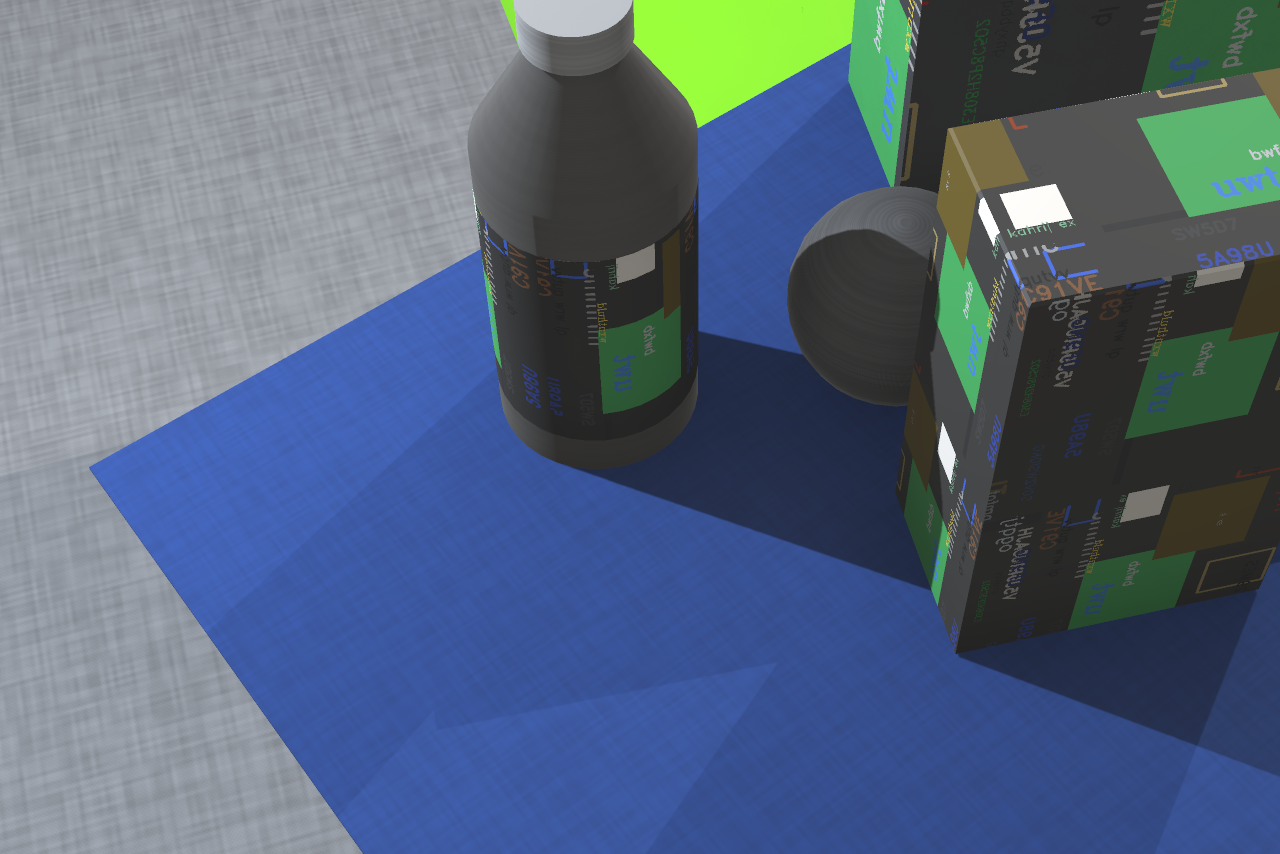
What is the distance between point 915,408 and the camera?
549 mm

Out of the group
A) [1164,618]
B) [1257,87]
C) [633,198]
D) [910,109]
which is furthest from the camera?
[910,109]

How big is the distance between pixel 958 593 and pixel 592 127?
16.4 cm

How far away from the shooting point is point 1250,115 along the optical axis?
0.468 m

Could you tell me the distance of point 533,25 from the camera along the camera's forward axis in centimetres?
48.4

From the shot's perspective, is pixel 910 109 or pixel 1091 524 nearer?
pixel 1091 524

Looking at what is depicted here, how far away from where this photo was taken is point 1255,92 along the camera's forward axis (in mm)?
472

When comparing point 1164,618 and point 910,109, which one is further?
point 910,109

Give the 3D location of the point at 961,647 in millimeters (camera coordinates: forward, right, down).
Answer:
(556, 92, 63)

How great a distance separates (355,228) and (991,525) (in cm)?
110.2

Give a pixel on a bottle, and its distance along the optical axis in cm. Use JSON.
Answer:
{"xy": [589, 237], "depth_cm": 51.6}

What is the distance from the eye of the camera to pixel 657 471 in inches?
23.63

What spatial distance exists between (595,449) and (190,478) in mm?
126

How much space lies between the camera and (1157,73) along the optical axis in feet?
2.090

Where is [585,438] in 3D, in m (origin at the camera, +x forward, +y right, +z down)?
(0.588, -0.016, 0.003)

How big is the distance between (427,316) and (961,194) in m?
0.226

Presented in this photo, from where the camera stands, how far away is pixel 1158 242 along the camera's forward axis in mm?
444

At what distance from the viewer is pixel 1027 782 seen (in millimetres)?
536
